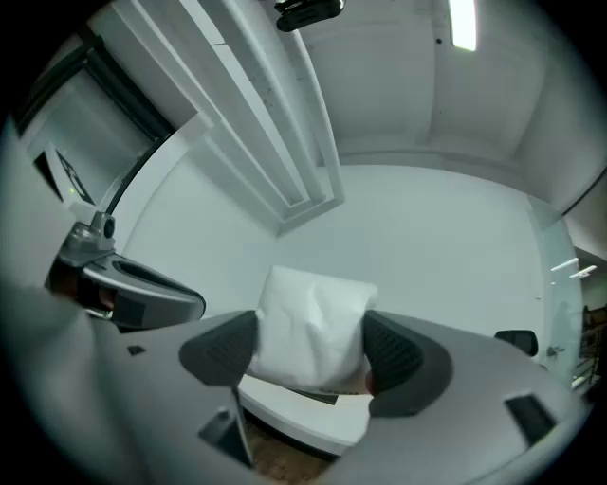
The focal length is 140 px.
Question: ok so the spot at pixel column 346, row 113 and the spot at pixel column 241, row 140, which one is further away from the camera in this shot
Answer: the spot at pixel column 346, row 113

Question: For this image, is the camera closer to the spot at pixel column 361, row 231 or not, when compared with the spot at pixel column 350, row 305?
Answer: nope

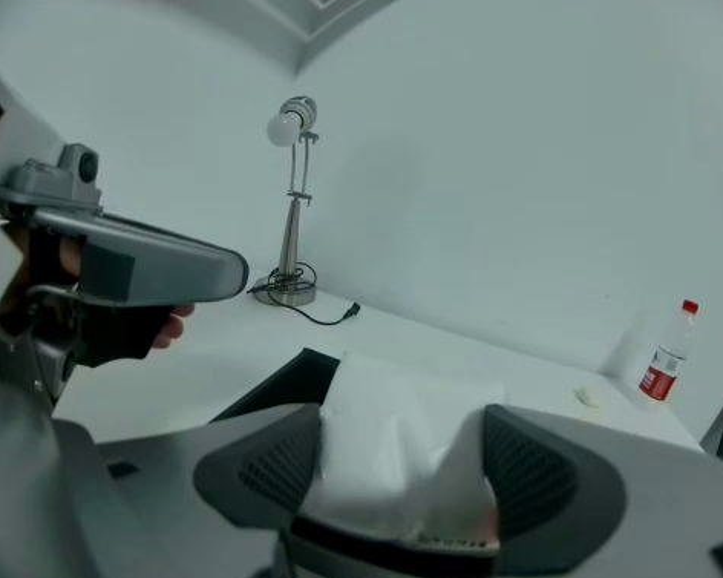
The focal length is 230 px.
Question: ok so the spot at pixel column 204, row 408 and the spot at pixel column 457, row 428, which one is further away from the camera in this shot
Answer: the spot at pixel column 204, row 408

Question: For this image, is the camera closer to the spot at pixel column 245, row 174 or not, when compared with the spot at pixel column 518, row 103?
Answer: nope

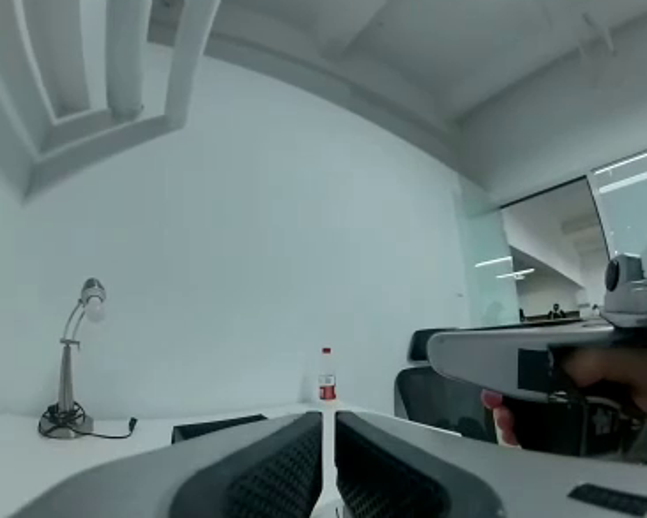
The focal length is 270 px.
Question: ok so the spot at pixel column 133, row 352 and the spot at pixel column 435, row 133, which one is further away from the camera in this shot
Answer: the spot at pixel column 435, row 133

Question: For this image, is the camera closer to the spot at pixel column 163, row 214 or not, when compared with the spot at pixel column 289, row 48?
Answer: yep

